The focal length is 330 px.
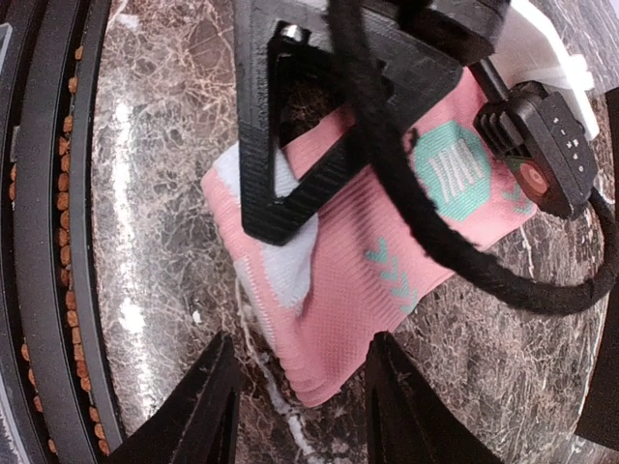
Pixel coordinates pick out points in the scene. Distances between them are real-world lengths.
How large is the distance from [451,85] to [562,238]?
0.190 metres

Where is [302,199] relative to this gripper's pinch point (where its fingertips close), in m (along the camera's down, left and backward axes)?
(-0.040, 0.000, -0.019)

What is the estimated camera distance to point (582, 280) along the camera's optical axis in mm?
192

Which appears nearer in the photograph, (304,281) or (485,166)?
(304,281)

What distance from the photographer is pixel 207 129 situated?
0.437ft

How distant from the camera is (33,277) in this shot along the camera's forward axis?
4.33 inches

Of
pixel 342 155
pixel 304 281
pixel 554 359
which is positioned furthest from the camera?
pixel 554 359

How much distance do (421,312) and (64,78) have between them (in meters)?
0.207

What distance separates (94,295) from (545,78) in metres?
0.188

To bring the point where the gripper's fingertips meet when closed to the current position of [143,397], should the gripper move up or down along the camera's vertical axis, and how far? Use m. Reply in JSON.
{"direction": "down", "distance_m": 0.040}

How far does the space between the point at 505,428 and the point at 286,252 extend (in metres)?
0.195

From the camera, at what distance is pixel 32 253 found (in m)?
0.111

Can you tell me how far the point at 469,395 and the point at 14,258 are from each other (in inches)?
9.52

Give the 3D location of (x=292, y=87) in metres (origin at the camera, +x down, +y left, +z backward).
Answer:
(-0.067, 0.003, -0.144)

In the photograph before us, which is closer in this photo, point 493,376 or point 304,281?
point 304,281

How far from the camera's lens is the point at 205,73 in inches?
5.29

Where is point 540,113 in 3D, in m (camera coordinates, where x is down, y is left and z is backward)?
(-0.039, -0.078, -0.084)

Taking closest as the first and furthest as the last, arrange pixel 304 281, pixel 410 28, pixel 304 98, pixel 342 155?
pixel 410 28 < pixel 342 155 < pixel 304 281 < pixel 304 98

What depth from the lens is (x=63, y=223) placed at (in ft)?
0.394

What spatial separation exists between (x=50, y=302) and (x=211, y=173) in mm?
91

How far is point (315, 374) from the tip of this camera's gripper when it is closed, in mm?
39

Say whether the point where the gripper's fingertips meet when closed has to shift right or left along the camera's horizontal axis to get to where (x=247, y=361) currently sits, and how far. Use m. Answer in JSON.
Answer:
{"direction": "left", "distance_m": 0.023}

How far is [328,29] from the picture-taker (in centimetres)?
7.4

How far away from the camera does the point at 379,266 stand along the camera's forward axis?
0.132 m

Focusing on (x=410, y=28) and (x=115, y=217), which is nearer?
(x=410, y=28)

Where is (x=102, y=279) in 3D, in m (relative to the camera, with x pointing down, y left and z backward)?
(0.019, 0.081, -0.118)

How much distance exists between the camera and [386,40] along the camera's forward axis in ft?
0.235
